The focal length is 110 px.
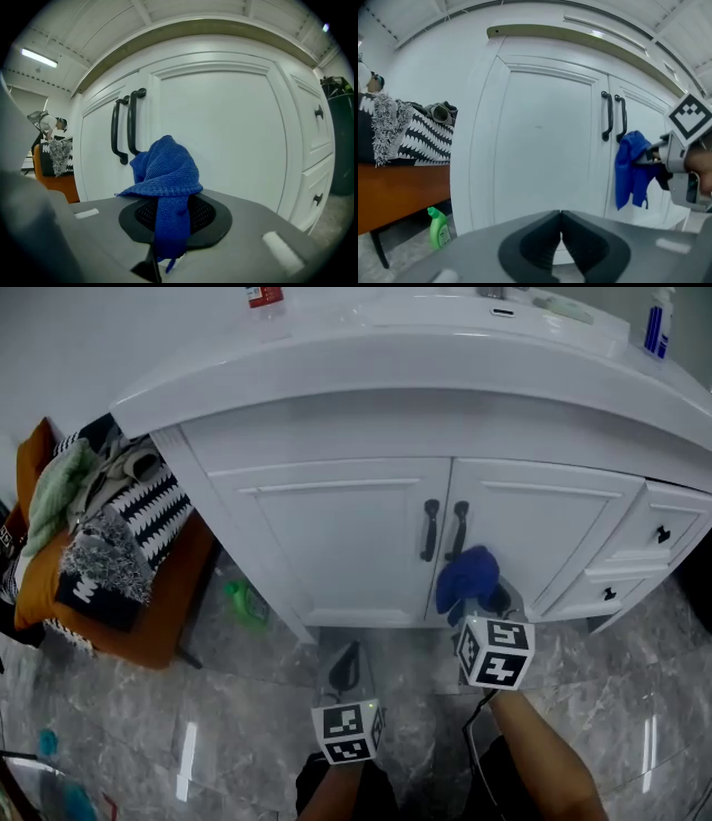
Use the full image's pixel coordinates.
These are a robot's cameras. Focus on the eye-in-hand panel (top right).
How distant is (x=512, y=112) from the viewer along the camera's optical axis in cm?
21.9

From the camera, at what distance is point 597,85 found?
0.224m

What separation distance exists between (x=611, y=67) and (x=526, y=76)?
23.8cm

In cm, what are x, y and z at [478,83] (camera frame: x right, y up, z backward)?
(-12.9, 13.0, -22.8)

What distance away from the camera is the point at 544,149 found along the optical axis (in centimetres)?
20.5

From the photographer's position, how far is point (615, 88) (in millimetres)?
220

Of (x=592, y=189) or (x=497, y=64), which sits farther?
(x=497, y=64)

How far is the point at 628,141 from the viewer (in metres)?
0.173

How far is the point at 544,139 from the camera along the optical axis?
8.19 inches

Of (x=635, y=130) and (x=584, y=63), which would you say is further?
(x=584, y=63)

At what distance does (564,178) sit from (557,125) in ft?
0.347

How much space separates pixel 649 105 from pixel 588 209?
1.161 feet

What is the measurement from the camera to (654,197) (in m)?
0.165

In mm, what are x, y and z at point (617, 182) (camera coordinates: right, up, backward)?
(177, -86, -177)

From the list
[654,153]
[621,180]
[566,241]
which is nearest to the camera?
[566,241]

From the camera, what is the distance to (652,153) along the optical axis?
0.399 ft

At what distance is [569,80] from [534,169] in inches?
8.32
